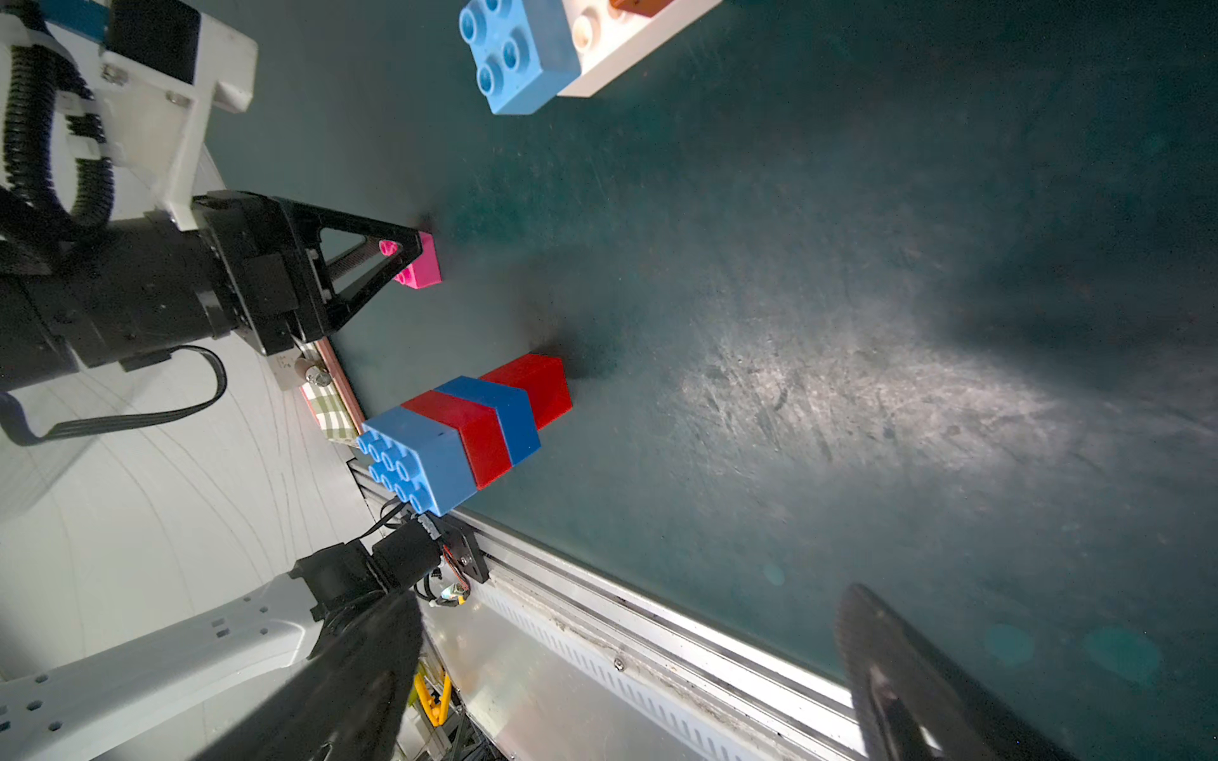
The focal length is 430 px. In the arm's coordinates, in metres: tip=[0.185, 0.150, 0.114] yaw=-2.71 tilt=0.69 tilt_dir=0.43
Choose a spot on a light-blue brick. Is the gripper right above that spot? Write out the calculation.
Light-blue brick: at (514, 33)
Going straight down, the gripper lands at: (792, 411)
Offset right in the picture: about -0.098 m
Offset up in the picture: about 0.120 m
Picture right, in the arm's axes = (cos(yaw), sin(yaw)) = (cos(-2.71), sin(-2.71)) = (-0.908, -0.418)
Picture up, in the arm's axes = (-sin(yaw), cos(yaw)) = (0.418, -0.908)
Move = offset right * picture right + offset up * picture up = -0.098 * (-0.908, -0.418) + 0.120 * (0.418, -0.908) = (0.139, -0.068) m
Target = tip + move = (0.185, 0.150) + (0.139, -0.068) = (0.324, 0.082) m
Distance to move = sqrt(0.139^2 + (-0.068)^2) = 0.155 m
Lined up (within 0.02 m)? 0.155 >= 0.02, so no
